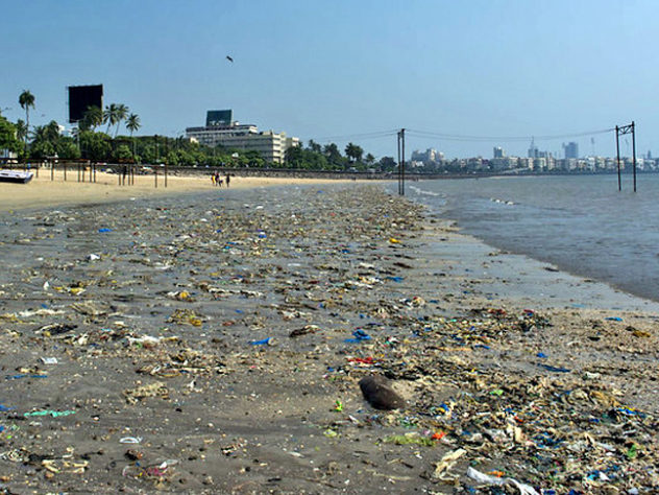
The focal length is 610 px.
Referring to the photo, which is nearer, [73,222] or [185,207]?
[73,222]

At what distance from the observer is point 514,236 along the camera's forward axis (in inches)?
644

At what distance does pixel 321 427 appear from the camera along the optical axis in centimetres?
329

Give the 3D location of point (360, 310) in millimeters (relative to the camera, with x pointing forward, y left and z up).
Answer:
(6339, -319, -654)

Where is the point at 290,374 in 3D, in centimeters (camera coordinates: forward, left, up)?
(416, 26, -86)

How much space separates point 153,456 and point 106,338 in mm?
2203

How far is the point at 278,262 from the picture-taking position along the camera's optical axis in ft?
31.7

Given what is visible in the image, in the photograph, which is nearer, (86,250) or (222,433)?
(222,433)

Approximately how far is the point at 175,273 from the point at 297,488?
5943 mm

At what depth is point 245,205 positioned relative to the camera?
93.4 ft

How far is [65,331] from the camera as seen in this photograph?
505 centimetres

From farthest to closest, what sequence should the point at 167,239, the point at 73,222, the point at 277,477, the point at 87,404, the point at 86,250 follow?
the point at 73,222
the point at 167,239
the point at 86,250
the point at 87,404
the point at 277,477

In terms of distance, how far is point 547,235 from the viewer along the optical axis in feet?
54.4

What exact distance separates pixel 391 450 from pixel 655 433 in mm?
1466

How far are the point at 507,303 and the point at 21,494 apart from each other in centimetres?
562

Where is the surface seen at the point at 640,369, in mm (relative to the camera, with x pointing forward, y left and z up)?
(4481, -2301, -898)

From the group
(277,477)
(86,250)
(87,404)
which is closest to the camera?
(277,477)

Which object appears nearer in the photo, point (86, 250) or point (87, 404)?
point (87, 404)

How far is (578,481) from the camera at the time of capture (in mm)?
2772

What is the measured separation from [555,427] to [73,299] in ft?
16.2

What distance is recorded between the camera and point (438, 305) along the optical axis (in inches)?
266

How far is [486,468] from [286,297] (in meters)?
4.25

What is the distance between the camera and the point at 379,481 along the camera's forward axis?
8.95 feet
